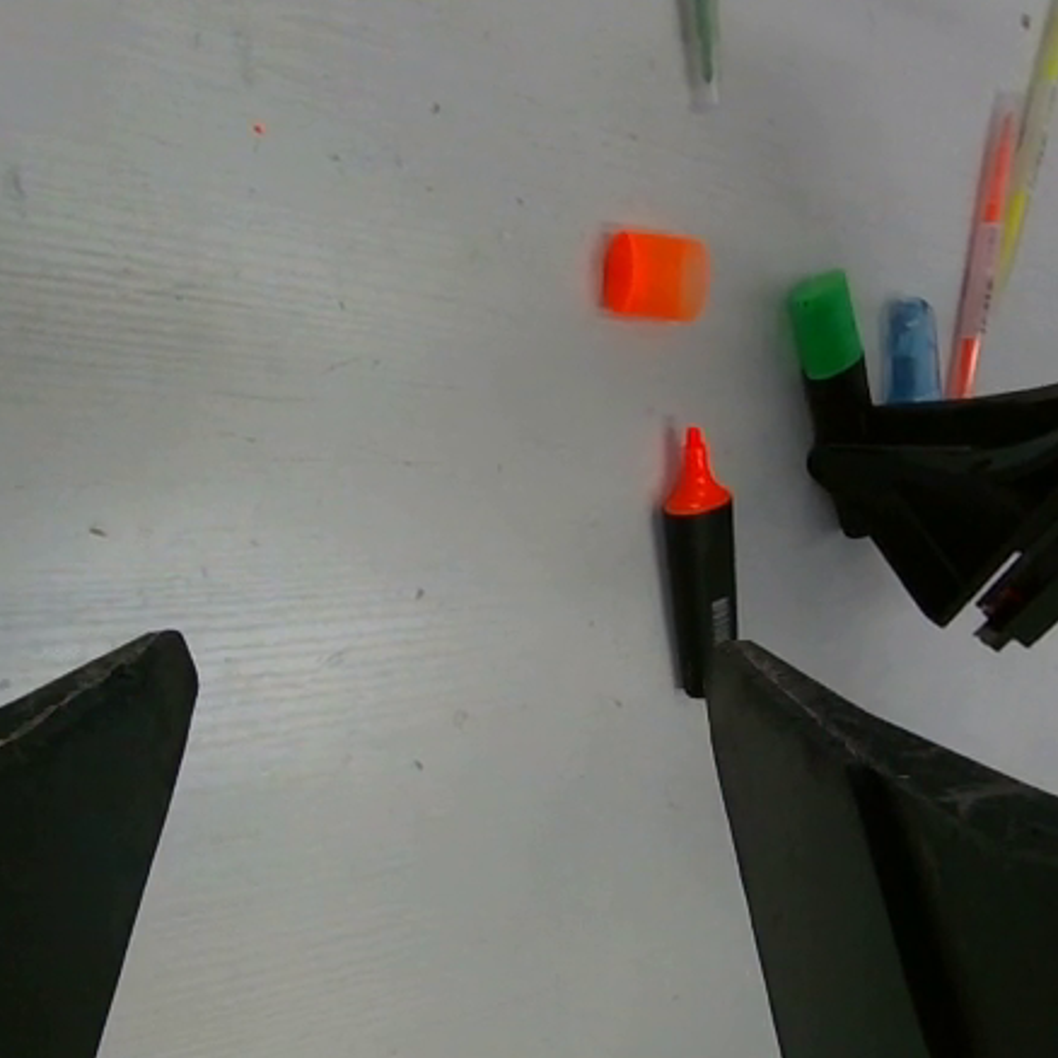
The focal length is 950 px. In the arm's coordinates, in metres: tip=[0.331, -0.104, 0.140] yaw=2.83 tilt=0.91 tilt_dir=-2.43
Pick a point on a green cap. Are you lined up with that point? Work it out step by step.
Green cap: at (822, 315)
Going straight down, the gripper lands at: (206, 559)
Error right in the image ≈ 0.219 m
Error up in the image ≈ 0.073 m
Image right, in the arm's axes = (cos(yaw), sin(yaw)) = (cos(2.83), sin(2.83)) = (-0.952, 0.307)
Image up, in the arm's axes = (-sin(yaw), cos(yaw)) = (-0.307, -0.952)
Move = error right × image right + error up × image up = 0.219 × (-0.952, 0.307) + 0.073 × (-0.307, -0.952) = (-0.231, -0.002) m
New position = tip + move = (0.331, -0.104) + (-0.231, -0.002) = (0.100, -0.106) m
Length of the move = √((-0.231)² + (-0.002)²) = 0.231 m
Lined up (within 0.02 m)? 0.231 ≥ 0.02, so no
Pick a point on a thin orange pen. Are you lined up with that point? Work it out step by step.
Thin orange pen: at (977, 291)
Going straight down, the gripper lands at: (206, 559)
Error right in the image ≈ 0.329 m
Error up in the image ≈ 0.089 m
Image right, in the arm's axes = (cos(yaw), sin(yaw)) = (cos(2.83), sin(2.83)) = (-0.952, 0.307)
Image up, in the arm's axes = (-sin(yaw), cos(yaw)) = (-0.307, -0.952)
Move = error right × image right + error up × image up = 0.329 × (-0.952, 0.307) + 0.089 × (-0.307, -0.952) = (-0.341, 0.016) m
New position = tip + move = (0.331, -0.104) + (-0.341, 0.016) = (-0.010, -0.088) m
Length of the move = √((-0.341)² + 0.016²) = 0.341 m
Lined up (within 0.02 m)? 0.341 ≥ 0.02, so no
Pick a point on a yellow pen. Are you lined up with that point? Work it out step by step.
Yellow pen: at (1047, 66)
Going straight down, the gripper lands at: (206, 559)
Error right in the image ≈ 0.370 m
Error up in the image ≈ 0.186 m
Image right, in the arm's axes = (cos(yaw), sin(yaw)) = (cos(2.83), sin(2.83)) = (-0.952, 0.307)
Image up, in the arm's axes = (-sin(yaw), cos(yaw)) = (-0.307, -0.952)
Move = error right × image right + error up × image up = 0.370 × (-0.952, 0.307) + 0.186 × (-0.307, -0.952) = (-0.409, -0.063) m
New position = tip + move = (0.331, -0.104) + (-0.409, -0.063) = (-0.078, -0.167) m
Length of the move = √((-0.409)² + (-0.063)²) = 0.414 m
Lined up (within 0.02 m)? 0.414 ≥ 0.02, so no
